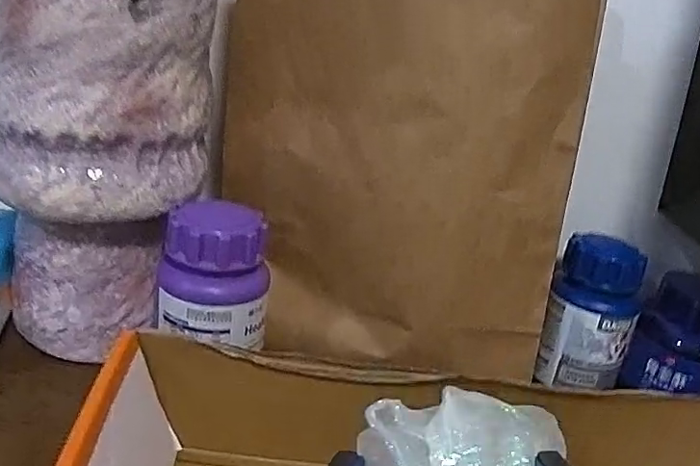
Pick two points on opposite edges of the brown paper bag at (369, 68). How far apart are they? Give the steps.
True size ~ 20.9 cm
Opposite edges: (229, 48), (586, 101)
Size in pixels = sqrt((586 - 229)**2 + (101 - 48)**2) = 361 px
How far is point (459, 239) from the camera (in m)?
0.404
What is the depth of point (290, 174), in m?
0.402
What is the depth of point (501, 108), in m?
0.382
